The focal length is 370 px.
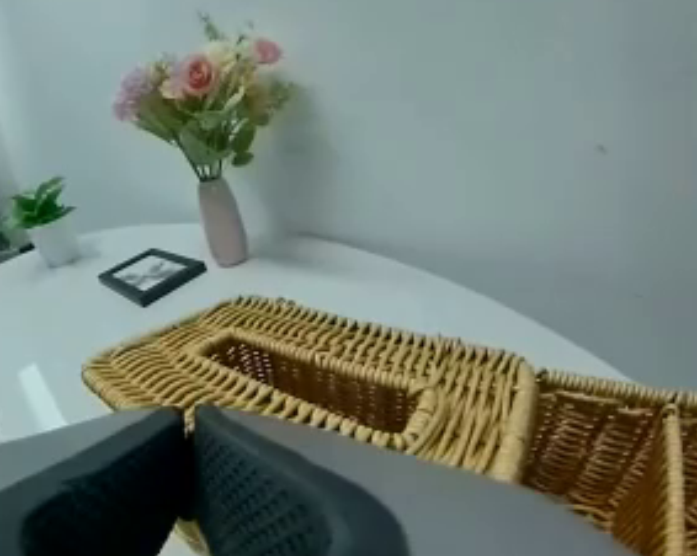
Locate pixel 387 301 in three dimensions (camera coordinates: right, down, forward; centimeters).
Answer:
(4.2, 2.5, 42.5)

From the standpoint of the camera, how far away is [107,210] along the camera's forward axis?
3.388 feet

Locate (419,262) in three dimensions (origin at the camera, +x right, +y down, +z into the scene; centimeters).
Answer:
(9.1, -2.0, 50.7)

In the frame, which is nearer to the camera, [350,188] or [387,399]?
[387,399]

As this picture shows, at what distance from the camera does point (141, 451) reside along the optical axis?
80mm

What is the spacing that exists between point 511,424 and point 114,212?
46.17 inches

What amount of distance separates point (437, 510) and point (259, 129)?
0.565 meters

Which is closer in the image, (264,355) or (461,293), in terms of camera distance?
(264,355)

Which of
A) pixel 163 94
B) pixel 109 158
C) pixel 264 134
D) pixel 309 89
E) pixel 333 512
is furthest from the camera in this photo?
pixel 109 158

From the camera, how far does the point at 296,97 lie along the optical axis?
0.480 meters

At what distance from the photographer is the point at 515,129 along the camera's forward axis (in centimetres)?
37.4

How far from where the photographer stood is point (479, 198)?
0.428 metres

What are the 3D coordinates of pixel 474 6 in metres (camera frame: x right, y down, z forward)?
(0.143, -0.251, 0.329)

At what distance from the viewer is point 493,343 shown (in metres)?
0.355

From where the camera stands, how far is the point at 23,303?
474 millimetres

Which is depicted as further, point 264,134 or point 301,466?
point 264,134

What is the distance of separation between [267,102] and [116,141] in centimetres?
63.3

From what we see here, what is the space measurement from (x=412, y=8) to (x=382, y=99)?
10.7 centimetres

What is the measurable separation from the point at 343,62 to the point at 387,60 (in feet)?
0.190

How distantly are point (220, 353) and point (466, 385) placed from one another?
5.54 inches

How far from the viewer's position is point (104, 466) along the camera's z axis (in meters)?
0.066

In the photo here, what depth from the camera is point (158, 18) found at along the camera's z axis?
52.1 cm

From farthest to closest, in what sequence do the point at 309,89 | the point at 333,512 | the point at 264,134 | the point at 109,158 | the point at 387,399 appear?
1. the point at 109,158
2. the point at 264,134
3. the point at 309,89
4. the point at 387,399
5. the point at 333,512
